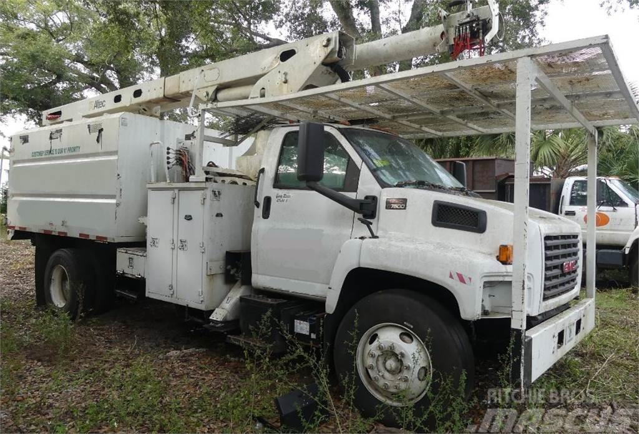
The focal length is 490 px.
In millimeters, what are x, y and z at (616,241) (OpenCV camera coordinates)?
(5562, 468, 9242)

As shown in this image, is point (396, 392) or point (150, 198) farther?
point (150, 198)

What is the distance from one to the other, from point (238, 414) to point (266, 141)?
269cm

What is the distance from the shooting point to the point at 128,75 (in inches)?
763

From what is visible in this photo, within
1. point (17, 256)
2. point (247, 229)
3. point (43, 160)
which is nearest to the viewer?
point (247, 229)

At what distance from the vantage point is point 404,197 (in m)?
3.85

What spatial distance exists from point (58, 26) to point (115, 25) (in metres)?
8.59

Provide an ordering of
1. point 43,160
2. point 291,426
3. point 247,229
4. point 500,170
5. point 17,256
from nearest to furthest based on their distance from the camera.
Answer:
1. point 291,426
2. point 247,229
3. point 43,160
4. point 500,170
5. point 17,256

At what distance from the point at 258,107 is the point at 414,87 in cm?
155

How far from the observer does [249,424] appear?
3576mm

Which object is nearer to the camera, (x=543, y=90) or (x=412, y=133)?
(x=543, y=90)

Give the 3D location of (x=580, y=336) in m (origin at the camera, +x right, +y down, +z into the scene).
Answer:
(2.19, 1.00, 4.13)

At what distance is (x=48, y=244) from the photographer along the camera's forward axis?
724 centimetres

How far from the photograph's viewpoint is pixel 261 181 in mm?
4770

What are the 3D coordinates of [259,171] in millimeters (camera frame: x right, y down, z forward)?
(-587, -444, 4809)

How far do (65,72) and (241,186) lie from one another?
16.1 m

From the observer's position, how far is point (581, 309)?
163 inches

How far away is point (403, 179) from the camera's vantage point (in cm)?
423

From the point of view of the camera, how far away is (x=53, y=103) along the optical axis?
18.3 meters

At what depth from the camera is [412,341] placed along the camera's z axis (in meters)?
3.50

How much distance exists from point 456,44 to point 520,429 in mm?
3094

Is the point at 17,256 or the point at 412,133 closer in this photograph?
the point at 412,133

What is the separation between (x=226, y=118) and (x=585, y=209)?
7218mm
